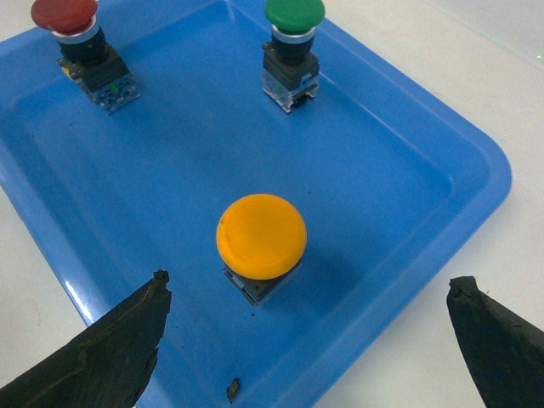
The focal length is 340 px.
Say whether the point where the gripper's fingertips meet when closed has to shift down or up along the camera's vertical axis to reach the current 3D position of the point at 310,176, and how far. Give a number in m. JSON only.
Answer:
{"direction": "up", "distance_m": 0.048}

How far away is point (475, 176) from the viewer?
0.717 feet

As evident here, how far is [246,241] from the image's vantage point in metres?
0.139

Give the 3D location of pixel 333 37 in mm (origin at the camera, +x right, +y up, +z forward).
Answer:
(45, 135, 262)

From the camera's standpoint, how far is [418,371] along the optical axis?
186 millimetres

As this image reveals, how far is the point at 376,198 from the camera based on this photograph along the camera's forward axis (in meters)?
0.232

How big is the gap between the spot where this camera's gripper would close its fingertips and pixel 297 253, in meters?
0.038

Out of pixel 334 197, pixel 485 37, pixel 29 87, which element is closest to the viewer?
pixel 334 197

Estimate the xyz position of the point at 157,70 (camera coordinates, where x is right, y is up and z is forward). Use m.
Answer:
(-0.098, 0.117, 0.282)

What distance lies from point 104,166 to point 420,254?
0.215m

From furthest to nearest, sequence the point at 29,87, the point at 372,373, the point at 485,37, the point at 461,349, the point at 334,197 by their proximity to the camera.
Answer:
the point at 485,37
the point at 29,87
the point at 334,197
the point at 372,373
the point at 461,349

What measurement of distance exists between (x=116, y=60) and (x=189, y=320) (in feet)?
0.599

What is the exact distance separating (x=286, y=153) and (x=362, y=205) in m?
0.066

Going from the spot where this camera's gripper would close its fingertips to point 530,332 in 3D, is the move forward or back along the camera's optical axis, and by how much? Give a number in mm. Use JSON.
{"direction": "back", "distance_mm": 25}

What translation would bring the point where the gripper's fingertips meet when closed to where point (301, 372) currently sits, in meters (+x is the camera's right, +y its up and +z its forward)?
(0.003, -0.052, 0.058)

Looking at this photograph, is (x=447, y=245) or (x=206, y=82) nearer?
(x=447, y=245)

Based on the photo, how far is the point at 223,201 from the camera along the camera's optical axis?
0.229 metres

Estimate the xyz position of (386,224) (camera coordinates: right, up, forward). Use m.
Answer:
(0.073, -0.008, 0.223)

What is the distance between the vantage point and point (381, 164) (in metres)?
0.244

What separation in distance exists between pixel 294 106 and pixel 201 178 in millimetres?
92

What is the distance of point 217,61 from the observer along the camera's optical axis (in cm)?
28.7

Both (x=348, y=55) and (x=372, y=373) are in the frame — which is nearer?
(x=372, y=373)

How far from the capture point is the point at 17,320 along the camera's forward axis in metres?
0.196

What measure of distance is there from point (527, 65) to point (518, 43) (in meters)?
0.027

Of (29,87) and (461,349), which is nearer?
(461,349)

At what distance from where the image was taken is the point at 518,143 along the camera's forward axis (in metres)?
0.255

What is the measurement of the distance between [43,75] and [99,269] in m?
0.177
